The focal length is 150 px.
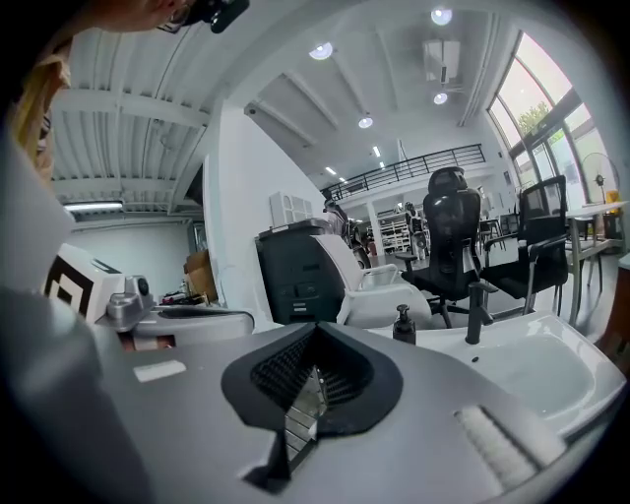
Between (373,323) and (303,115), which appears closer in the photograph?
(373,323)

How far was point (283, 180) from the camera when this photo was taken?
111.98 inches

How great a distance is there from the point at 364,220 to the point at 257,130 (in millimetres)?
4945

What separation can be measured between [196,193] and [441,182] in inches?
142.24

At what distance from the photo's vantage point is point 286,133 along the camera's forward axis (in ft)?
14.885

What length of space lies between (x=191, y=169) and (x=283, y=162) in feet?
6.115

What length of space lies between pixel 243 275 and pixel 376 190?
560.0 cm

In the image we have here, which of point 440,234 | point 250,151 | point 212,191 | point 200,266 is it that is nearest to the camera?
point 440,234

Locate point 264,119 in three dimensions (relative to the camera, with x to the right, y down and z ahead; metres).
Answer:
(-1.647, -4.069, 3.618)

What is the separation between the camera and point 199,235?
2.165 metres

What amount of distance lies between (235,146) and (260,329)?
131.7cm

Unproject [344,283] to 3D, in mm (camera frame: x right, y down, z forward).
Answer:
(133, 171, 707)

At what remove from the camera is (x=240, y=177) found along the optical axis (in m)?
1.002

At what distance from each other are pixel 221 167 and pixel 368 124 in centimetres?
534.4

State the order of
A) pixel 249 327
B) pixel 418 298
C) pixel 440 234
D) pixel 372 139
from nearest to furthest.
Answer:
1. pixel 249 327
2. pixel 418 298
3. pixel 440 234
4. pixel 372 139

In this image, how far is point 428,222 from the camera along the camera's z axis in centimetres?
74.1

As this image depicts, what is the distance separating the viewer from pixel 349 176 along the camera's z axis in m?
5.917

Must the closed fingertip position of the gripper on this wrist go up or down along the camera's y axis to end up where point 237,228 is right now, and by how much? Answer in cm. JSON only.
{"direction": "up", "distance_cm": 19.3}

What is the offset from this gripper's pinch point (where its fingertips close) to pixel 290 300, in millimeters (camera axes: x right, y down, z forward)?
(-181, 321, 924)

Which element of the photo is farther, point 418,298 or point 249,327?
point 418,298

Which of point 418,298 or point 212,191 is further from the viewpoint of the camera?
point 212,191

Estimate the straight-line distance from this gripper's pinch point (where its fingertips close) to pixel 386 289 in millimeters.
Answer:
595

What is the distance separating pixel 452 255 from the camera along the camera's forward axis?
28.70 inches

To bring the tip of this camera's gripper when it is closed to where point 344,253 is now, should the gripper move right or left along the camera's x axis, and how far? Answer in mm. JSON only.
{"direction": "right", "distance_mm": 179}

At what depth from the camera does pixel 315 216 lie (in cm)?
359.2

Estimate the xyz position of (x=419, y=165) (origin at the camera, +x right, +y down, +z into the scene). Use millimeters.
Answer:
(3517, -2850, 4064)

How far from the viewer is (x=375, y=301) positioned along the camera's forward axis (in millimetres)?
652
